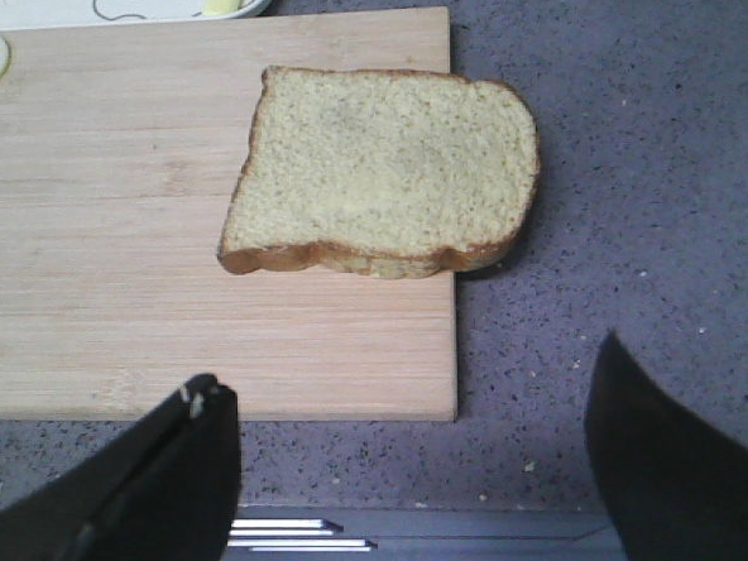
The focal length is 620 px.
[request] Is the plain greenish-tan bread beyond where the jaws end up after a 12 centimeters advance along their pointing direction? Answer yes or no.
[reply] Yes
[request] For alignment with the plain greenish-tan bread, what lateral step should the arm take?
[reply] 0.6 centimeters to the left
